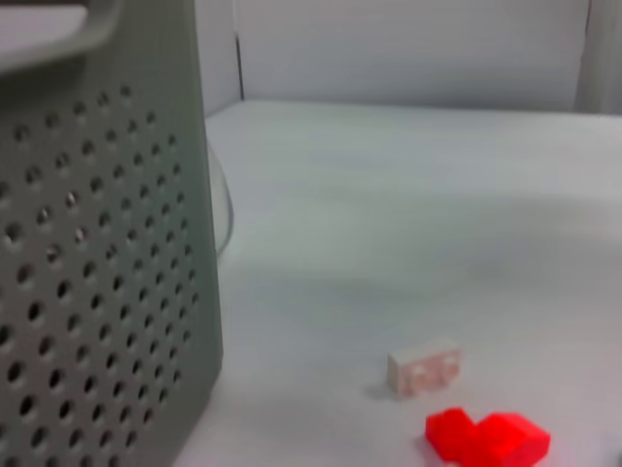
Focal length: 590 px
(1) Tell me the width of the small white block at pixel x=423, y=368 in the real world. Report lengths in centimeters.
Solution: 2.0 centimetres
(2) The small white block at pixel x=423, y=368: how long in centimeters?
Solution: 3.3 centimetres
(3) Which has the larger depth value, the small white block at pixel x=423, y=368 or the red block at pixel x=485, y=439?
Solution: The small white block
